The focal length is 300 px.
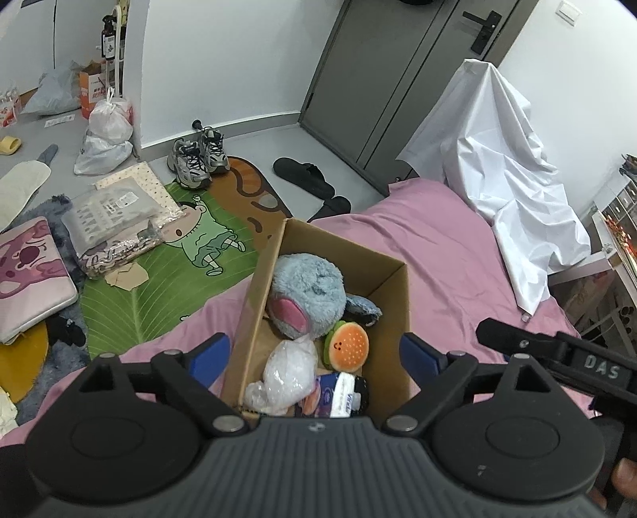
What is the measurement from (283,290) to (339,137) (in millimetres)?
1308

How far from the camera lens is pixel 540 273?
611 millimetres

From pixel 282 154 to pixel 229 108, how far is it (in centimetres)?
32.8

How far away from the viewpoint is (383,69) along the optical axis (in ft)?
3.475

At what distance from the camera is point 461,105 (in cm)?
62.4

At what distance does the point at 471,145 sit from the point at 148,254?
3.042 feet

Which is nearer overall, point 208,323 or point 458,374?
point 458,374

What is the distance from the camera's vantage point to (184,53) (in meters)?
0.761

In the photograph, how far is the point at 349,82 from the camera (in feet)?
3.941

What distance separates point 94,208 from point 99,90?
746 mm

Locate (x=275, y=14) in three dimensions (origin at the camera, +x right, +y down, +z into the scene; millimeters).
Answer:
(-156, -989, 844)

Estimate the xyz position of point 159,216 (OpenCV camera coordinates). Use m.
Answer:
(-0.497, -0.156, 0.844)

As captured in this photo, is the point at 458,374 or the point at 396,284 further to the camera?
the point at 396,284

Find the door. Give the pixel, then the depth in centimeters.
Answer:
(382, 80), 108.9 centimeters

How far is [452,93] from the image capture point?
628 millimetres

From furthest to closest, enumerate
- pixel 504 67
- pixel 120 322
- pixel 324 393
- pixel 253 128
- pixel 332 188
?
pixel 253 128, pixel 332 188, pixel 504 67, pixel 120 322, pixel 324 393

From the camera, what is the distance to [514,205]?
0.641m

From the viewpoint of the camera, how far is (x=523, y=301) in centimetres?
49.0
